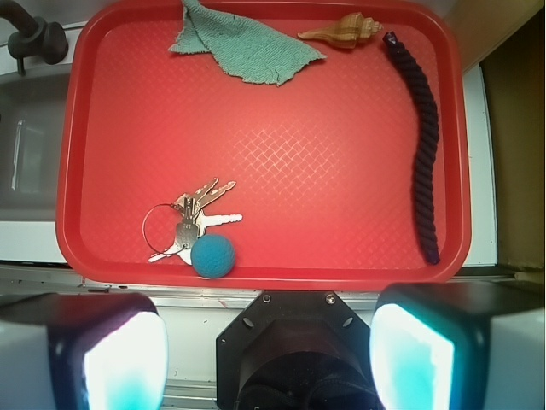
> Seen from the camera, which is farther off, the pale blue-grey cloth or the blue ball? Use a full sentence.
In this photo, of the pale blue-grey cloth and the blue ball, the more distant one is the pale blue-grey cloth.
> How much jaw opening does the blue ball require? Use a full sentence.
Measured across, the blue ball comes to 4.3 cm.
> How far away from the viewer does the red tray sit? Use a full sentence.
The picture puts the red tray at a depth of 30.2 cm.
> Say the depth of the tan seashell. Use a full sentence.
The camera sees the tan seashell at a depth of 30.0 cm.
